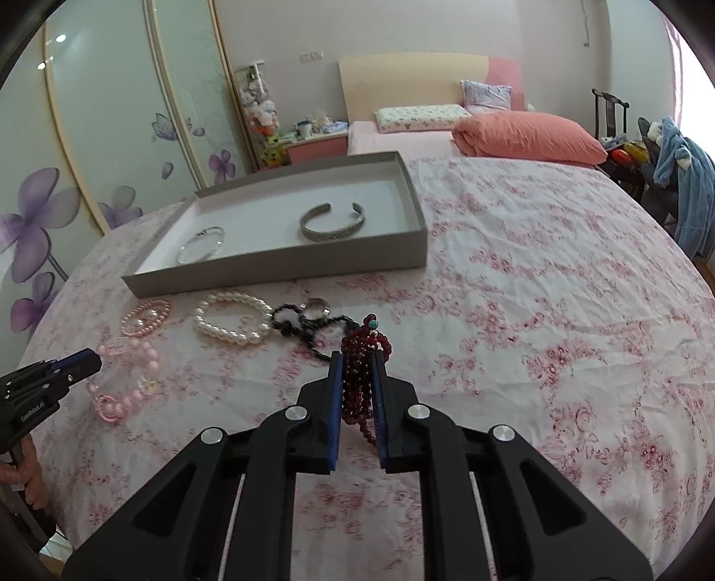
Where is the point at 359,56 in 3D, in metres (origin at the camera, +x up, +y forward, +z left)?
(1.783, 1.549, -0.014)

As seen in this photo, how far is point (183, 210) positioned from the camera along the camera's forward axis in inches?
14.06

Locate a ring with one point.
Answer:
(316, 305)

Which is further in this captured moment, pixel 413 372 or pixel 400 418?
pixel 413 372

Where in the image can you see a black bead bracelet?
(308, 330)

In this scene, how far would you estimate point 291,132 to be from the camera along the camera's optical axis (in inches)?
76.04

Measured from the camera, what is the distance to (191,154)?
131.9 centimetres

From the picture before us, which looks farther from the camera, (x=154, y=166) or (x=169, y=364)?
(x=154, y=166)

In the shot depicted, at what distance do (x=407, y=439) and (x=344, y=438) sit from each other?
7.7 centimetres

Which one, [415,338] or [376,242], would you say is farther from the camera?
[376,242]

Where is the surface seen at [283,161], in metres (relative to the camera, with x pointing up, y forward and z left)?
(1.042, 2.010, 0.601)

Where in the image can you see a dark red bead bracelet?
(363, 357)

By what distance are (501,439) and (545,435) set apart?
0.088 meters

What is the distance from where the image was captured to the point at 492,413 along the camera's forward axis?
128mm

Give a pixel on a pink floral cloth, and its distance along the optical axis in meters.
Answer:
(537,313), 0.168 meters

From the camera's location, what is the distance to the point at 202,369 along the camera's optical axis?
0.177 m

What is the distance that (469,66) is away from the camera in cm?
150.3

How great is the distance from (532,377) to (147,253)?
419 mm

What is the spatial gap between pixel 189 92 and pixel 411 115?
1.520 meters

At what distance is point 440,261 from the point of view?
0.723 ft

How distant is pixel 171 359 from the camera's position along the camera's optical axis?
0.188 meters
